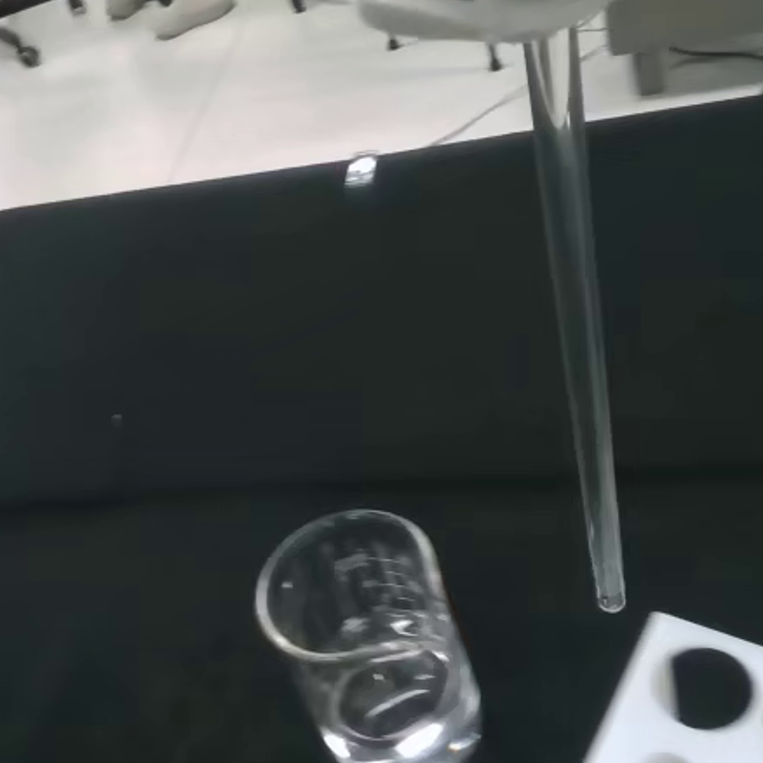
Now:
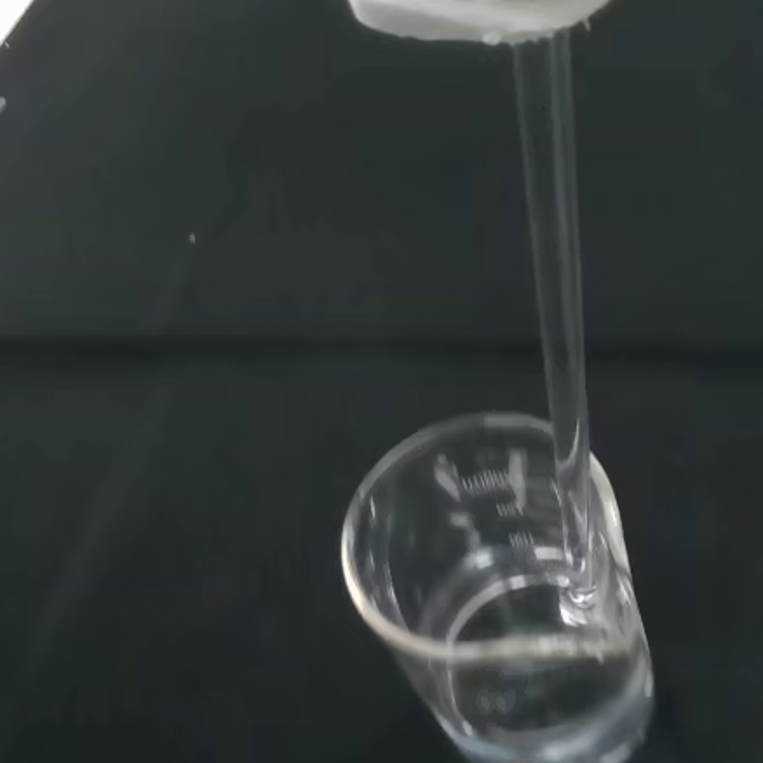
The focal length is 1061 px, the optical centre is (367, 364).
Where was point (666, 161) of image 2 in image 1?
[478, 347]
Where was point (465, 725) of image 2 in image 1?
[346, 730]
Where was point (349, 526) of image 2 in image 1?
[262, 587]
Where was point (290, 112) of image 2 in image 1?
[192, 317]
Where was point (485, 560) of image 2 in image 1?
[356, 623]
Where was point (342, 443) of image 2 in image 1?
[246, 563]
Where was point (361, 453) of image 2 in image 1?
[261, 569]
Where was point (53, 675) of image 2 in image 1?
[20, 756]
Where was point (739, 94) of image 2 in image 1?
[527, 299]
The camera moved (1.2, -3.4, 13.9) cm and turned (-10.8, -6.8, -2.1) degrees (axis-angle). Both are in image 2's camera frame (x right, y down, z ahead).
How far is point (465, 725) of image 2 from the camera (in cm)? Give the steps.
In image 1: (346, 730)
Lens distortion: small
Corrected for the turn = (346, 730) rotated by (10.8, 6.8, 2.1) degrees = (461, 520)
Disparity in y = 520 - 725 = -205 px
Pixels from centre = 520 - 364 = 156 px
Depth = (focal length · move down - pixels from centre · move ahead) / disparity = (1061 · (-3.4) - 156 · 13.9) / (-205) = (-3607.4 - 2168.4) / (-205) = -5775.8 / (-205) = 28.2 cm
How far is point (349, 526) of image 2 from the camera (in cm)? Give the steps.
In image 1: (262, 587)
Lens distortion: small
Corrected for the turn = (262, 587) rotated by (10.8, 6.8, 2.1) degrees = (385, 381)
Disparity in y = 381 - 526 = -145 px
Pixels from centre = 381 - 364 = 17 px
Depth = (focal length · move down - pixels from centre · move ahead) / disparity = (1061 · (-3.4) - 17 · 13.9) / (-145) = (-3607.4 - 236.3) / (-145) = -3843.7 / (-145) = 26.5 cm
